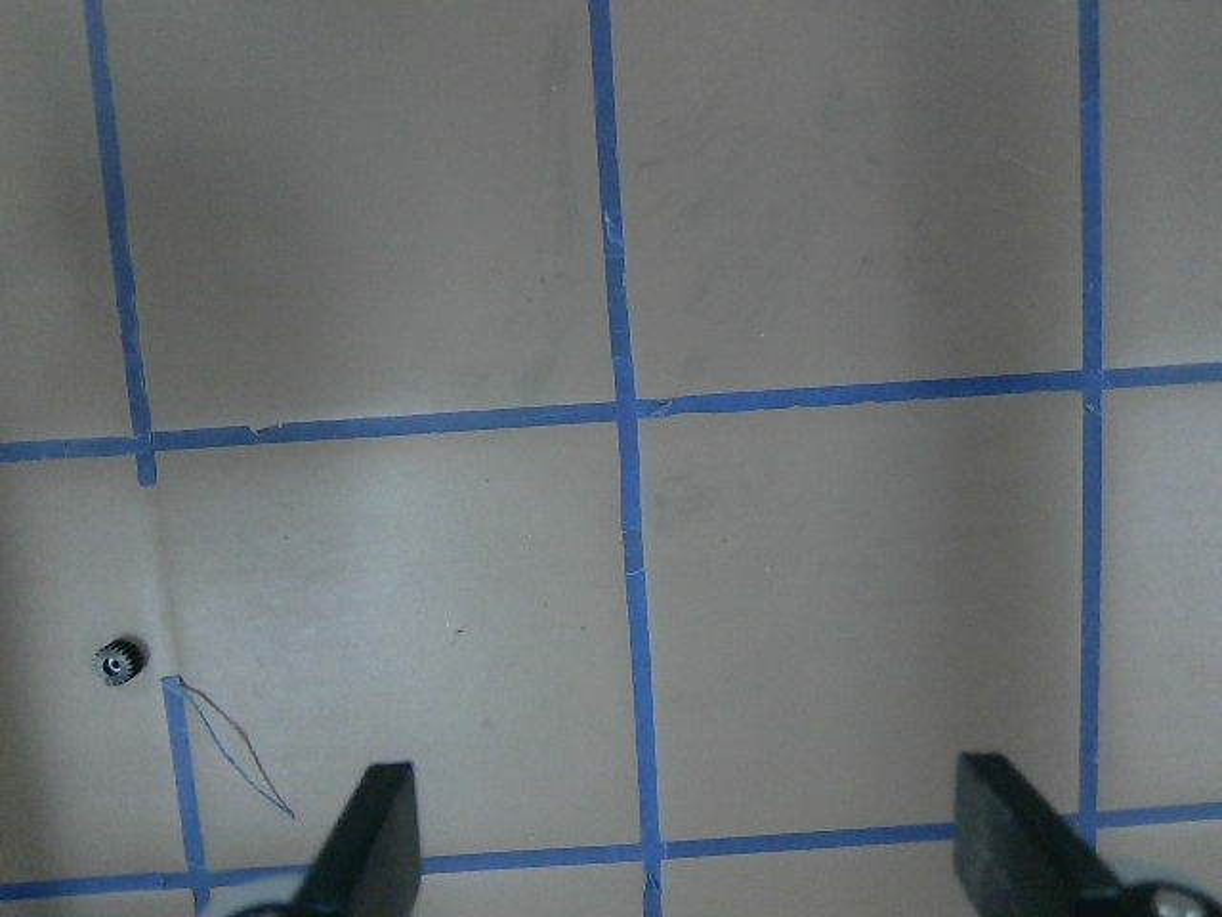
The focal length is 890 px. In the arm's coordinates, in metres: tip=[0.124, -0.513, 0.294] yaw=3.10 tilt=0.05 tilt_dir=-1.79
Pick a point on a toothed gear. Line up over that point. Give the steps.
Toothed gear: at (121, 660)
Spot straight below the gripper: (635, 537)
Offset right in the image ~ -0.266 m
Offset up in the image ~ -0.057 m
Image right, in the arm's axes = (cos(yaw), sin(yaw)) = (cos(3.10), sin(3.10)) = (-0.999, 0.042)
Image up, in the arm's axes = (-sin(yaw), cos(yaw)) = (-0.042, -0.999)
Move = offset right * image right + offset up * image up = -0.266 * (-0.999, 0.042) + (-0.057) * (-0.042, -0.999) = (0.268, 0.046) m
Goal = tip + move = (0.124, -0.513) + (0.268, 0.046) = (0.392, -0.467) m
Length of the move = sqrt(0.268**2 + 0.046**2) = 0.272 m
Lined up to begin with (within 0.02 m)? 0.272 >= 0.02, so no
